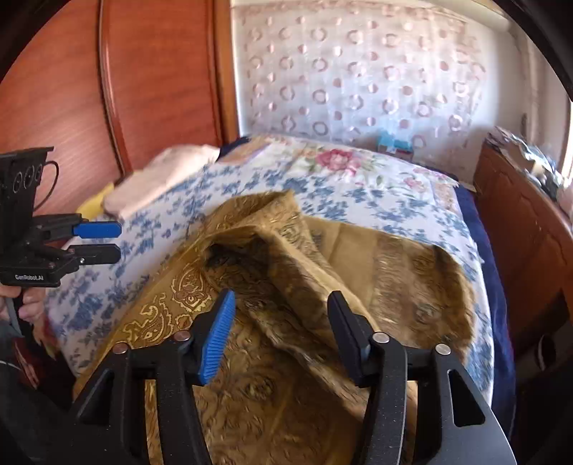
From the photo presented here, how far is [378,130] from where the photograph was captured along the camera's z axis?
1.658 metres

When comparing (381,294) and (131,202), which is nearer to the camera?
(381,294)

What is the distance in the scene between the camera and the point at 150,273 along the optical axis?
0.237 meters

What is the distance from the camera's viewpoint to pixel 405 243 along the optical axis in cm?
24.3

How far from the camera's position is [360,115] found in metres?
1.651

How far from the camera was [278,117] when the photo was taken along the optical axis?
1982 mm

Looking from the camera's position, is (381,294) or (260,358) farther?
(381,294)

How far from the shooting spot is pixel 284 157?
1172mm

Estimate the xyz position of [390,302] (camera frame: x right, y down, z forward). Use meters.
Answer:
(0.106, 0.062, 0.187)

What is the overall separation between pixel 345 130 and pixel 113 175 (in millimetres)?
1842

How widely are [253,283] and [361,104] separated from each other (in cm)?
197.7

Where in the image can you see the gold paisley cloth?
(294, 258)

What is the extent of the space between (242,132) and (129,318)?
8.055 feet

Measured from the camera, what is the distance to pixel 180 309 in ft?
0.564

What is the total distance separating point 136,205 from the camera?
0.345 m

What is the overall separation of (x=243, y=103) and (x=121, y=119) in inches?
65.21

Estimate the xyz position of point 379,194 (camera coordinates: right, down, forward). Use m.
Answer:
(0.175, -0.075, 0.356)

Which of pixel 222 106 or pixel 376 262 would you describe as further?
pixel 222 106
